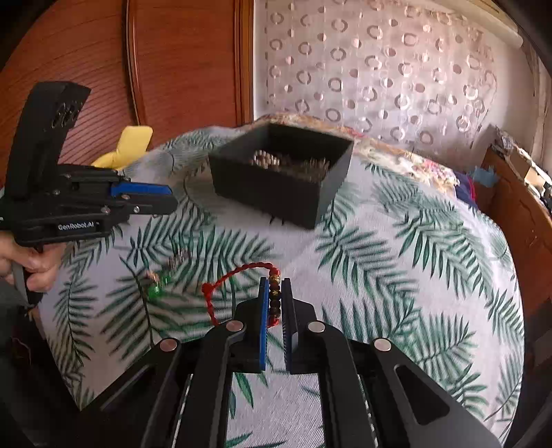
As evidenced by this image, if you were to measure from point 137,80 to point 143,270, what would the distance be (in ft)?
2.914

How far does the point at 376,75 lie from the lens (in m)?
1.330

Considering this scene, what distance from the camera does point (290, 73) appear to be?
1680 millimetres

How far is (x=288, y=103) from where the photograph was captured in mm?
1928

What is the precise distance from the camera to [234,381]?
112mm

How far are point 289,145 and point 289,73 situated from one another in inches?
80.15

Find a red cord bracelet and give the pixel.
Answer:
(234,275)

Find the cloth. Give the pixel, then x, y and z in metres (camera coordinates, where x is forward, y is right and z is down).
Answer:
(396, 275), at (0.166, 0.110, 0.039)

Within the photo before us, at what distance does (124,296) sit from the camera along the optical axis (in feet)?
0.491

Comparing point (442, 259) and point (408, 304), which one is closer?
point (408, 304)

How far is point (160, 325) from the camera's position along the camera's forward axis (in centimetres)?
13.6

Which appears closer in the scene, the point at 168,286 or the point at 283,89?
the point at 168,286

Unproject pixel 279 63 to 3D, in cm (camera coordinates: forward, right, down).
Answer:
(164.7, 4.6, -171.0)

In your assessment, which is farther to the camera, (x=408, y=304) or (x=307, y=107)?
(x=307, y=107)

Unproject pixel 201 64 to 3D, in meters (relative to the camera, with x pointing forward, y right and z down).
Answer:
(0.799, -0.385, -0.880)

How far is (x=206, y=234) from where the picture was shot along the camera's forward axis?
0.203 m

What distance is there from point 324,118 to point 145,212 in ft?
7.012

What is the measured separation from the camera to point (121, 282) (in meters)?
0.159

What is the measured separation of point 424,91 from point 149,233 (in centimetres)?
211.4
